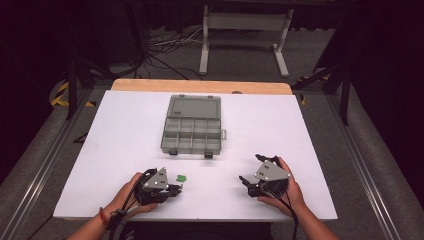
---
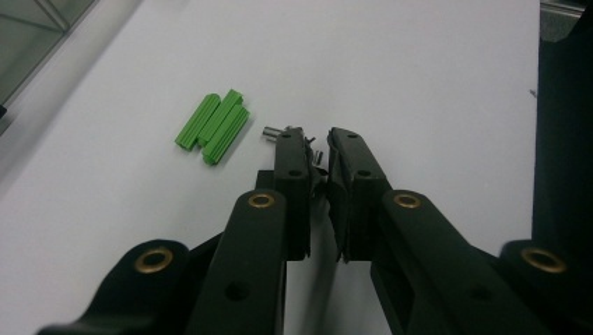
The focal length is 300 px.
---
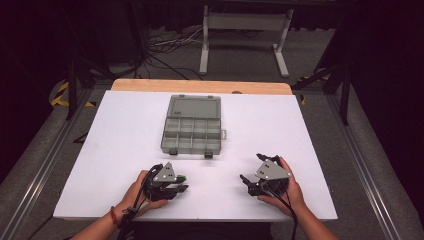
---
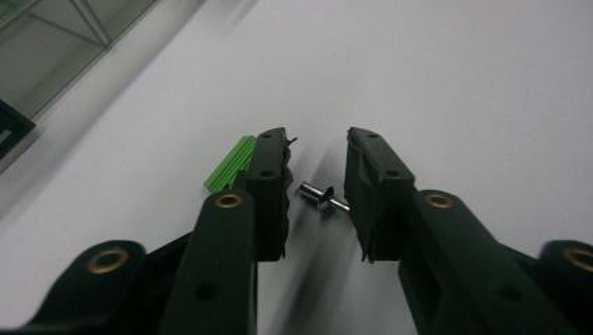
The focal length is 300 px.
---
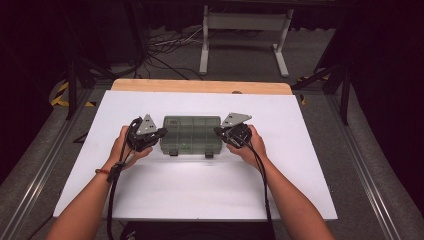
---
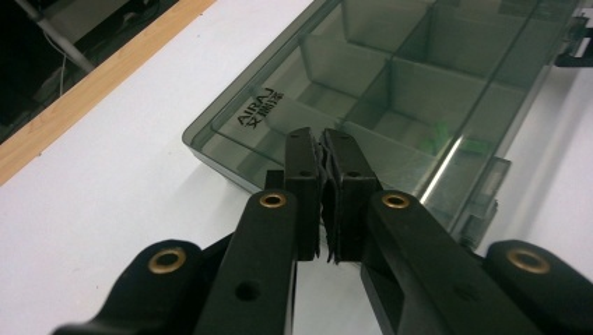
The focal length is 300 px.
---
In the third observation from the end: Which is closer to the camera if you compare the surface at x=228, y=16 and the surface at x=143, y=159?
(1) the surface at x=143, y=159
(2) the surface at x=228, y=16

(1) the surface at x=143, y=159

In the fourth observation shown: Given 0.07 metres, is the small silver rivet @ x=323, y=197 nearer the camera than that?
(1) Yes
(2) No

(2) No

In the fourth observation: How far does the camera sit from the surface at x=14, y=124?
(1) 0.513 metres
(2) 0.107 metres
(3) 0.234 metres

(2) 0.107 metres

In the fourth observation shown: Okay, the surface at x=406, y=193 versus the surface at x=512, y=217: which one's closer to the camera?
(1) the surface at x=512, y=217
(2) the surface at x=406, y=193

(2) the surface at x=406, y=193

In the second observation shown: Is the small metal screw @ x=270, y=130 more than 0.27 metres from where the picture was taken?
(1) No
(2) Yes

(1) No

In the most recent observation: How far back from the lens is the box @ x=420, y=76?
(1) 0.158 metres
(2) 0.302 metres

(1) 0.158 metres

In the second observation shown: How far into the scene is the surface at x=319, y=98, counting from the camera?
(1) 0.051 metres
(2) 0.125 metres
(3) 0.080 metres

(2) 0.125 metres

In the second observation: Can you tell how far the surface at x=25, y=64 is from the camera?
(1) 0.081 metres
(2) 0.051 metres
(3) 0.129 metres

(3) 0.129 metres

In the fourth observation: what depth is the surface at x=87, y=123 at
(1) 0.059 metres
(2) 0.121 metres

(2) 0.121 metres

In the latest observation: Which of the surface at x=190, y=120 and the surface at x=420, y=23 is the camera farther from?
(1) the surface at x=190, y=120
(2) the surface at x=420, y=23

(1) the surface at x=190, y=120

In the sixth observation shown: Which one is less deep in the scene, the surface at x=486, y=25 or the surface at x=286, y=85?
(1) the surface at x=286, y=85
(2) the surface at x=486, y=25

(2) the surface at x=486, y=25

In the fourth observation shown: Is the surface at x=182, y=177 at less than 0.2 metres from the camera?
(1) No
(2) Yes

(2) Yes

